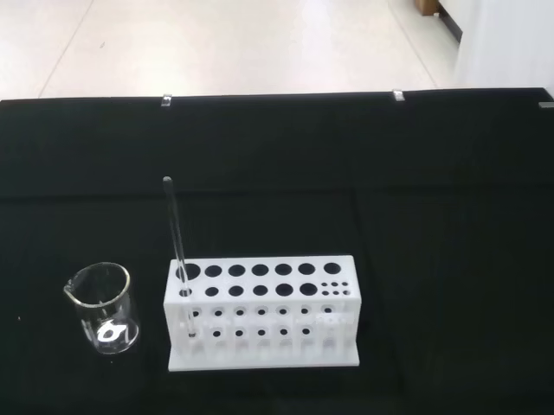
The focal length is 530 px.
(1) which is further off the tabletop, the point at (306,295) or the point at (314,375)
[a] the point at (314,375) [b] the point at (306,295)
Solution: b
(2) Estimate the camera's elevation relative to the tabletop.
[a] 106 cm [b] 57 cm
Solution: b
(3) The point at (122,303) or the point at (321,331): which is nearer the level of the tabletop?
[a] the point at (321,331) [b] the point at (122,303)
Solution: a
